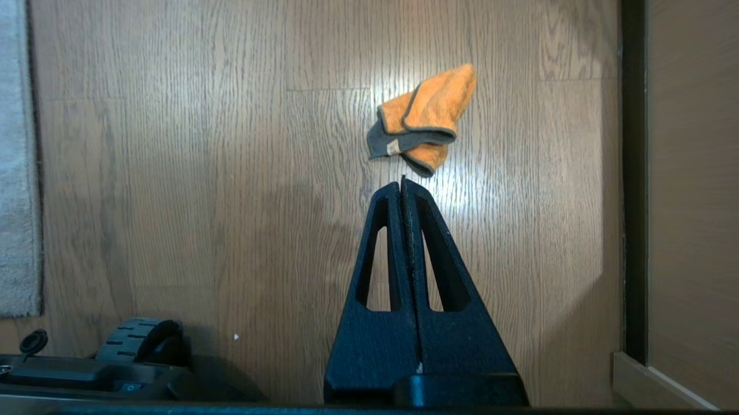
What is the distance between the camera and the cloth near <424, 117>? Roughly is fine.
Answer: The estimated depth of the cloth near <424, 117> from the camera is 51cm.
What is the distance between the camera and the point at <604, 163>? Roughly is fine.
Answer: The estimated depth of the point at <604, 163> from the camera is 56cm.
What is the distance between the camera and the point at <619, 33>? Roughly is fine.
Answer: The estimated depth of the point at <619, 33> from the camera is 56cm.
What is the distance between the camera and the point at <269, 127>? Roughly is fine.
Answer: The estimated depth of the point at <269, 127> from the camera is 57cm.
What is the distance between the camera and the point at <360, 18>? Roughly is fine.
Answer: The estimated depth of the point at <360, 18> from the camera is 56cm.
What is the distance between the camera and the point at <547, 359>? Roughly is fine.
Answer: The estimated depth of the point at <547, 359> from the camera is 57cm.
